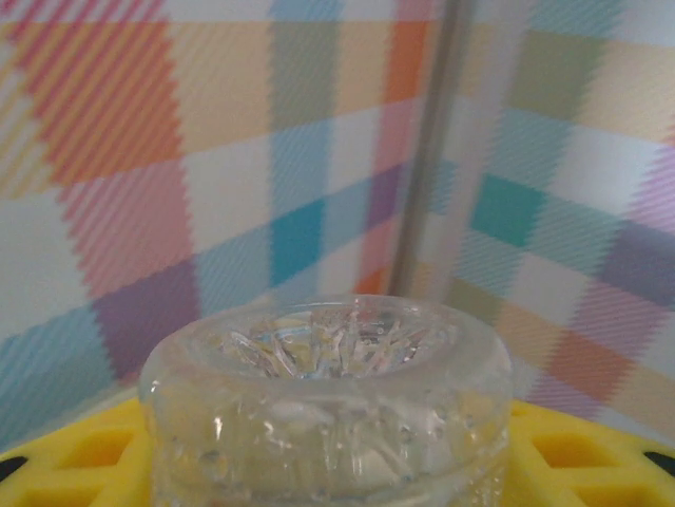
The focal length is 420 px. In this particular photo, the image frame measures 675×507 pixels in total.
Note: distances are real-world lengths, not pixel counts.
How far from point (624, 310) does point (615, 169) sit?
0.585ft

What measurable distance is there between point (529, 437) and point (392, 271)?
631 mm

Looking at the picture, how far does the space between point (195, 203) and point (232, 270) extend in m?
0.089

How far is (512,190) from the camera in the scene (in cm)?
54.7

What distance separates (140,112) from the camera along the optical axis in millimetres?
265

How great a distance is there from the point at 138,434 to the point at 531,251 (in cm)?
58.1

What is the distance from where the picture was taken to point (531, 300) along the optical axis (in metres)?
0.589

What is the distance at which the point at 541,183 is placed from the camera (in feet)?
1.705

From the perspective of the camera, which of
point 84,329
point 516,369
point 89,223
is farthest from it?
point 516,369

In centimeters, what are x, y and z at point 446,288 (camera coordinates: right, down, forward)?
(18.8, 5.5, 67.6)

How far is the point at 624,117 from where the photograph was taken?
440 millimetres

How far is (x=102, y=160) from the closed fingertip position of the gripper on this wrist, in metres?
0.240

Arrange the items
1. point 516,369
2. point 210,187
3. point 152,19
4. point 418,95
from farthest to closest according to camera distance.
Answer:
point 516,369, point 418,95, point 210,187, point 152,19

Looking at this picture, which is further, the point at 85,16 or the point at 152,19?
the point at 152,19

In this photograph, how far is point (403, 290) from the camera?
2.370 feet

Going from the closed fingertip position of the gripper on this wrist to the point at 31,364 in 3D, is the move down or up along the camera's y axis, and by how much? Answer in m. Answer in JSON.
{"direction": "down", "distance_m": 0.039}

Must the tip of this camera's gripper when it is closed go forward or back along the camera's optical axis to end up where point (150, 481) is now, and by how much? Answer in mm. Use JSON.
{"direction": "back", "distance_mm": 36}

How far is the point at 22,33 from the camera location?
0.668 feet

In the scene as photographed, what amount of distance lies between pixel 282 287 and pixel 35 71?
30.9 cm

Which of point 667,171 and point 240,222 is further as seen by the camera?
point 667,171

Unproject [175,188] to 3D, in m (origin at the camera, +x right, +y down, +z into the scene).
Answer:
(-0.116, -0.049, 0.308)

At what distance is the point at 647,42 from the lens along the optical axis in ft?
1.334

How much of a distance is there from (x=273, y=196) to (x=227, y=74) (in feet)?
0.409

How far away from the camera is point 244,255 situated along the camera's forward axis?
15.74 inches

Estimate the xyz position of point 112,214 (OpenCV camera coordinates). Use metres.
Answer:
(-0.149, -0.027, 0.279)

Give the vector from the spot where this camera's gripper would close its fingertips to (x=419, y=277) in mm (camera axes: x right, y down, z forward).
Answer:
(148, 3, 609)

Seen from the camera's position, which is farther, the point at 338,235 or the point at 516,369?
the point at 516,369
